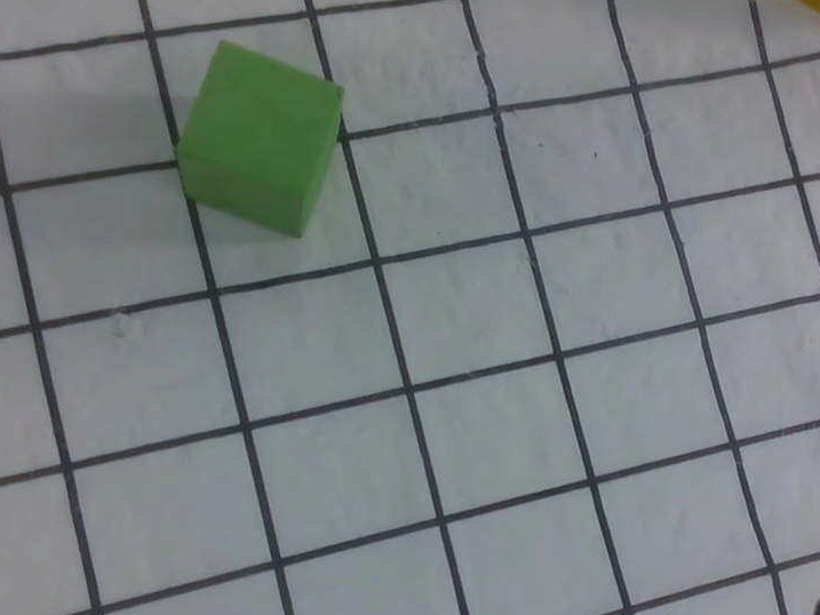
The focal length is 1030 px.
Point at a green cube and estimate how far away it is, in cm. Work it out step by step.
Position in the image: (255, 148)
Opposite edges: (232, 213), (287, 65)
Size in pixels = √((287 − 232)² + (213 − 65)²) = 158 px
True size ≈ 4.5 cm
Depth = focal length × true size ÷ size in pixels = 1030 × 4.5 ÷ 158 = 29.3 cm
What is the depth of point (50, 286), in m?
0.294
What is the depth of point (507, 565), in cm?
30.6
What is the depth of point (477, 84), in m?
0.334
